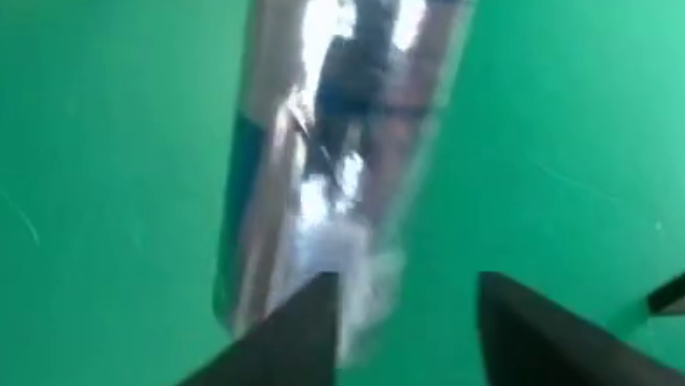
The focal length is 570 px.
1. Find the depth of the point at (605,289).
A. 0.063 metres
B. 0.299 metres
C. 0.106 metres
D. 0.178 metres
B.
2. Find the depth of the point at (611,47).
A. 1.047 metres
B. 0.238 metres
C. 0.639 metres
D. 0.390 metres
D.
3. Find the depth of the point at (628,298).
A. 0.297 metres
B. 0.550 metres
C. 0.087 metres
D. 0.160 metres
A.
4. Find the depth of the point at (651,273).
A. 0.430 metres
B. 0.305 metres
B.
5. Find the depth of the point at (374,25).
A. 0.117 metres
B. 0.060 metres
A.
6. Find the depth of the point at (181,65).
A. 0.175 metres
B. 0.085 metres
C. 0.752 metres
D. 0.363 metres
D.
